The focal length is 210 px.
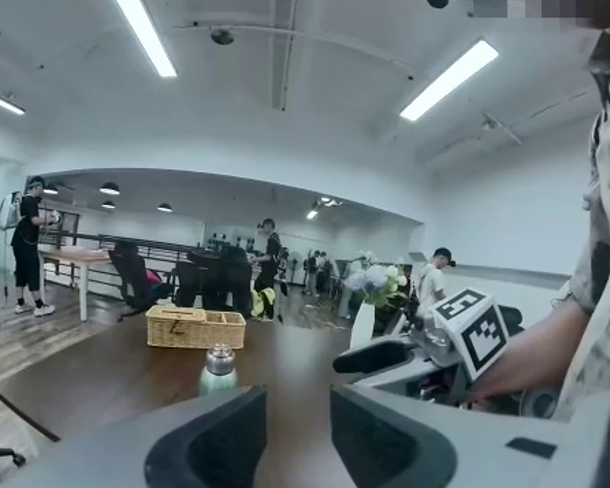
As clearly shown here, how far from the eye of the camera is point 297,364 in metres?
0.616

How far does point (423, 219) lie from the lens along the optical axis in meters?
3.686

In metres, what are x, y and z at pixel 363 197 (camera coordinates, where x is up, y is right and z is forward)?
(0.814, 0.991, 3.528)

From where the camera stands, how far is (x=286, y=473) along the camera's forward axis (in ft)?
0.670

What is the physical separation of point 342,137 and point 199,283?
10.728ft

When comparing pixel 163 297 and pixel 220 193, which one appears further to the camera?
pixel 220 193

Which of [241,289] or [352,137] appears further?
[352,137]

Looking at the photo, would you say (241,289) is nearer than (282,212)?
Yes

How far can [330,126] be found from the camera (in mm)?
3507

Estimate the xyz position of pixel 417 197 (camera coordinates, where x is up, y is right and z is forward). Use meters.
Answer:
(0.932, 2.118, 3.695)

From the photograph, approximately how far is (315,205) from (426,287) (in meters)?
3.741

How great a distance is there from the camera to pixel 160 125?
10.244 feet

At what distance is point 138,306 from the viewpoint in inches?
79.26

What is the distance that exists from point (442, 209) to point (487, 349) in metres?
4.095

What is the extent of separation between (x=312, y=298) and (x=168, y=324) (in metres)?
5.275

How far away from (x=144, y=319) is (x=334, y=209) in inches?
209.18

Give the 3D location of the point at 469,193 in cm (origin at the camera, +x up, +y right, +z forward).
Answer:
(91.0, 263.2, 287.2)

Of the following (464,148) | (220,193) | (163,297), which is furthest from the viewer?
(220,193)

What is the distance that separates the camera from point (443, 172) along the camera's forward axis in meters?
3.524

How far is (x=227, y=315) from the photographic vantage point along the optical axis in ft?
2.436

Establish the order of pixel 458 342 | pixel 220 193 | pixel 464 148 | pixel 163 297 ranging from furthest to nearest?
1. pixel 220 193
2. pixel 464 148
3. pixel 163 297
4. pixel 458 342

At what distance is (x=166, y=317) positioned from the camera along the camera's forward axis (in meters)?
0.525

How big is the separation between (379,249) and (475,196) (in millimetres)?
2849
